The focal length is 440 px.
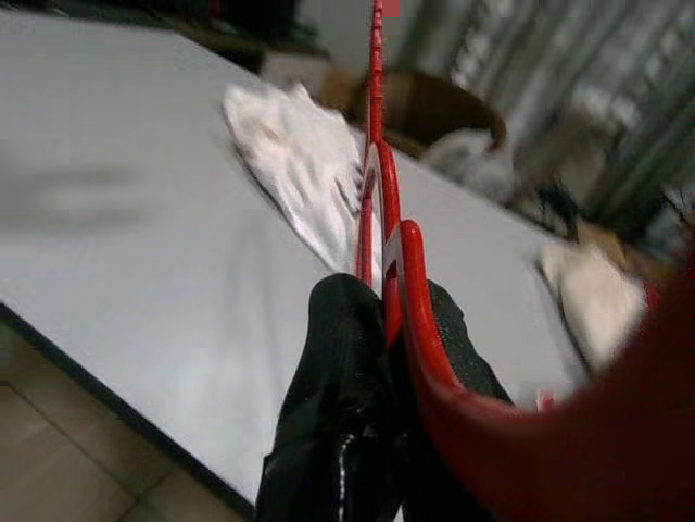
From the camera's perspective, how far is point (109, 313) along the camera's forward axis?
27.5 centimetres

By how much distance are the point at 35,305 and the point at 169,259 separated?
9.6 centimetres

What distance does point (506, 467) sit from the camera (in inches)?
2.39

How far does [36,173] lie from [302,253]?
0.23 metres

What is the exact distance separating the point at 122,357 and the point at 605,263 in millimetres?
594

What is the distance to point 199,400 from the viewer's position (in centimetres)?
25.1

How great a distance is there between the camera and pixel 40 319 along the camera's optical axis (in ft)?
0.83

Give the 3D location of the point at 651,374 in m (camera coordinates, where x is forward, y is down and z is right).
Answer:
(0.054, 0.015, 0.038)

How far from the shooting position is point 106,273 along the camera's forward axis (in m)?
0.30

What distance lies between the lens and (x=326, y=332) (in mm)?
73

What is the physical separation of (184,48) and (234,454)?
2.753 feet

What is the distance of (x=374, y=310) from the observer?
0.260ft

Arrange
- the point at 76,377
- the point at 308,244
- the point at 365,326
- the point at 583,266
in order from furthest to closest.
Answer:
1. the point at 583,266
2. the point at 308,244
3. the point at 76,377
4. the point at 365,326

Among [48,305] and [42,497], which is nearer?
[48,305]

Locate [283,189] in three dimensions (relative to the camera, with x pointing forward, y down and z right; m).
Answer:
(0.471, -0.070, -0.067)

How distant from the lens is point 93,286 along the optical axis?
0.29 metres

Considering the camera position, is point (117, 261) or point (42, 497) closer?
point (117, 261)
